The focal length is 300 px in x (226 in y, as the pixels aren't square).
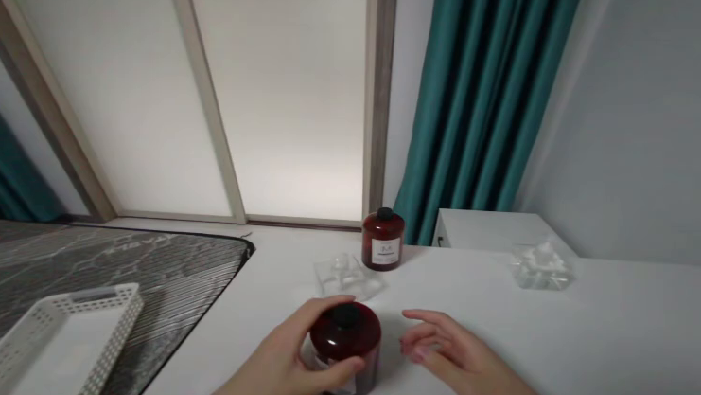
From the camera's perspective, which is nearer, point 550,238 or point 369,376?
point 369,376

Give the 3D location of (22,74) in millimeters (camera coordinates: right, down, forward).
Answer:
(-1619, -812, 1436)

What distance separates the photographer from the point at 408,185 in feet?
4.351

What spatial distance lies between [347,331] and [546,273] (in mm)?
404

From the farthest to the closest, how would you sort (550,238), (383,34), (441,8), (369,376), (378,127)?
(378,127)
(383,34)
(441,8)
(550,238)
(369,376)

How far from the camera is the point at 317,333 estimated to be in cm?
32.3

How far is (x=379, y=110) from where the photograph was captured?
1208 mm

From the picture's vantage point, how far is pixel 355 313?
336 millimetres

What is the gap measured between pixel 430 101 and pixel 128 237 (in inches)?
46.45

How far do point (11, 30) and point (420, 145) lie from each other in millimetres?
1991

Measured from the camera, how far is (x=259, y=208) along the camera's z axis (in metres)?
2.036

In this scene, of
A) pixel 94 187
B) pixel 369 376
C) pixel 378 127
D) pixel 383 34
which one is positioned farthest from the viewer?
pixel 94 187

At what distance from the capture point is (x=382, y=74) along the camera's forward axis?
1094 millimetres

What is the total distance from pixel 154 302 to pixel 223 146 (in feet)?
3.782

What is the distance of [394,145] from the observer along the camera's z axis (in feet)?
4.162

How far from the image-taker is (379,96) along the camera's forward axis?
1162mm

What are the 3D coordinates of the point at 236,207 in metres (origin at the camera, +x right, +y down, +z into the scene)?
(-0.724, 0.073, 1.943)

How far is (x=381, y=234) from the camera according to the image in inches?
20.17

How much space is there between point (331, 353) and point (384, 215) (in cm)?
25.9

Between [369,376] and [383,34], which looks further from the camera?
[383,34]

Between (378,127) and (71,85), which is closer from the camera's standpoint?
(378,127)

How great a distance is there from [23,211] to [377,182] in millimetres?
2227

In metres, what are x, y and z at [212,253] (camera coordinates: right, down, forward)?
(-0.394, 0.206, 0.902)
